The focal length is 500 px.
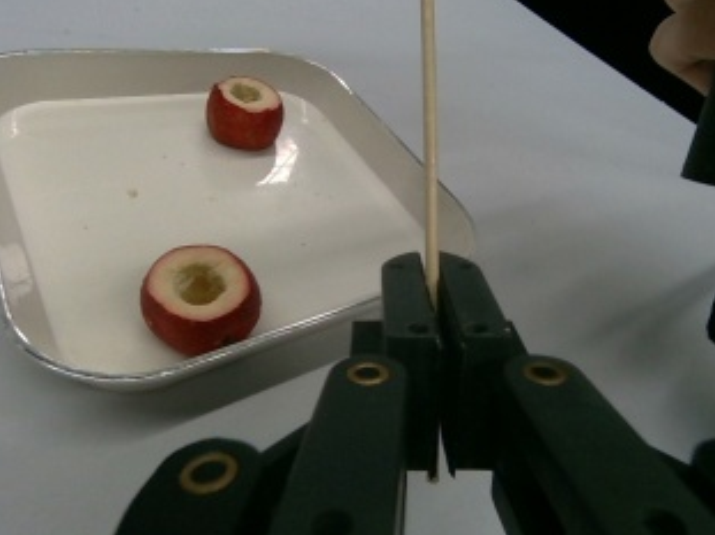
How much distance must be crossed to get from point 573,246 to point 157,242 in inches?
7.11

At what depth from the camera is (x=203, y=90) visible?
0.23 meters

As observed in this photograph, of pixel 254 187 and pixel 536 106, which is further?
pixel 536 106

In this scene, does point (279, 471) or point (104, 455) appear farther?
point (104, 455)

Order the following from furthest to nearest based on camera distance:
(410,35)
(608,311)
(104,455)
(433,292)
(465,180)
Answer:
1. (410,35)
2. (465,180)
3. (608,311)
4. (104,455)
5. (433,292)

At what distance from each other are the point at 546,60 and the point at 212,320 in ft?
1.27

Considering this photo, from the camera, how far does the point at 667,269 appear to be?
0.24 metres

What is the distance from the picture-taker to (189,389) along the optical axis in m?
0.14

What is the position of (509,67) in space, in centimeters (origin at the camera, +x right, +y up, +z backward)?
(11.5, 15.1, -37.2)

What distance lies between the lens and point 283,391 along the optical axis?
143 mm

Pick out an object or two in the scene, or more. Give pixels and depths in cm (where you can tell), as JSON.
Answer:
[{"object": "thin wooden skewer", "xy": [428, 129]}, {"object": "silver tray", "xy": [118, 173], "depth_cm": 18.1}]

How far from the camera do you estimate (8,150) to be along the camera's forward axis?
17.6 centimetres

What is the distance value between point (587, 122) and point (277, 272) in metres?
0.27

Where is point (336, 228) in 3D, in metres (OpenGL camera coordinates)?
(-0.008, 0.015, -0.193)

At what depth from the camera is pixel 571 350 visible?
0.18 metres

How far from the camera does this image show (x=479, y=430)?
74 mm

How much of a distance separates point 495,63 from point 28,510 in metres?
0.38

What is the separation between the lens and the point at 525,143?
29.2 centimetres
